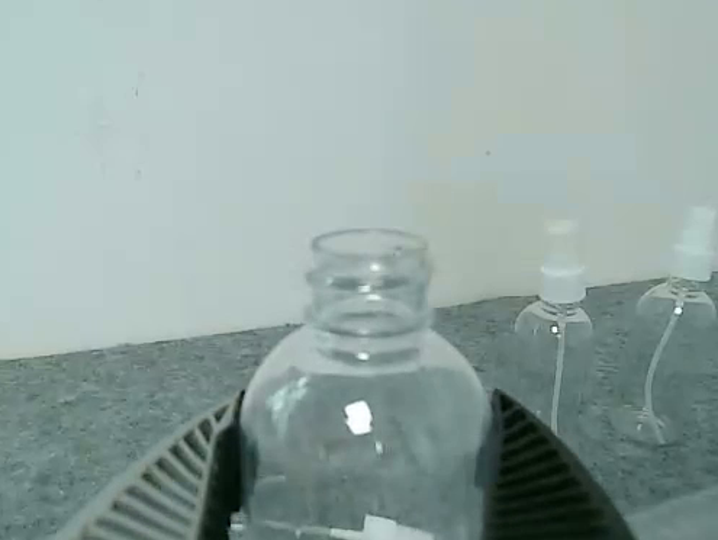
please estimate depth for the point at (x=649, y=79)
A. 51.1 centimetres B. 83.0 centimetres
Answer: A
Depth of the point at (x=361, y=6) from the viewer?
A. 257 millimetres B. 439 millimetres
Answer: B
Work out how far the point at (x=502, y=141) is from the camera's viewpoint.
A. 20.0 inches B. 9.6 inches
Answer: A
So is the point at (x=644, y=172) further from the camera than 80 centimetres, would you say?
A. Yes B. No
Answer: B
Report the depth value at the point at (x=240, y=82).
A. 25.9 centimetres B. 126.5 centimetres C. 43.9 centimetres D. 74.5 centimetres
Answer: C
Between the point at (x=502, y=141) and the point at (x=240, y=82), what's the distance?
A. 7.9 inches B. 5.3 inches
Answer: A
